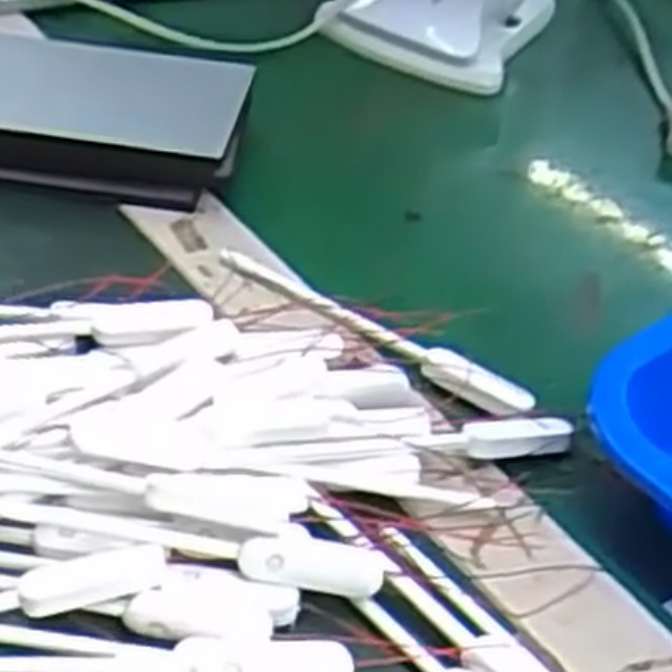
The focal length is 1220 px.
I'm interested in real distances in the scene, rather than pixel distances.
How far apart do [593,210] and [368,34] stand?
164 mm

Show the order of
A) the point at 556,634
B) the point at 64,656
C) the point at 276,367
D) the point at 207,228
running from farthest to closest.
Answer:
1. the point at 207,228
2. the point at 276,367
3. the point at 556,634
4. the point at 64,656

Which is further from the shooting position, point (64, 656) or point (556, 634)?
point (556, 634)

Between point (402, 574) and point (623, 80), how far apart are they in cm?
37.5

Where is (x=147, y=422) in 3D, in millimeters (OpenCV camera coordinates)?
(-62, 29, 400)

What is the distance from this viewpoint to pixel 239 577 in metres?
0.38

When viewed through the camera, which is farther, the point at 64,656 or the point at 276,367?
the point at 276,367

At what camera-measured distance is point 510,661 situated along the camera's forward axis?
362 mm

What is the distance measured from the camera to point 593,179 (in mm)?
622

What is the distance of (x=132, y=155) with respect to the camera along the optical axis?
529 millimetres

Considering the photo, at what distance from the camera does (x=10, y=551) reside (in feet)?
1.23

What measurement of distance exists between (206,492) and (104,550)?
1.44 inches

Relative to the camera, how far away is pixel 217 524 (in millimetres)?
374

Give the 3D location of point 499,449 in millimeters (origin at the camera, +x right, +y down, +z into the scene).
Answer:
(57, 40, 434)

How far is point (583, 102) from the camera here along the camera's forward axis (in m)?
0.66

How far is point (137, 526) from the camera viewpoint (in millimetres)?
376

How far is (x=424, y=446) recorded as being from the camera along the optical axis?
0.42 meters

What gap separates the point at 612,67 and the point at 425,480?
34.2cm

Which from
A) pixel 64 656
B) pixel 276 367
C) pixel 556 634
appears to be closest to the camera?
pixel 64 656

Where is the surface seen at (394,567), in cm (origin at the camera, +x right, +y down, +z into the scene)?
(1.8, 7.3, 38.3)

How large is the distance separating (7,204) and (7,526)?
0.20 m

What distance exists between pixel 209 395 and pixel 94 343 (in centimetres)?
5.8

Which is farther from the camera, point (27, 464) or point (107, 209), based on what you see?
point (107, 209)
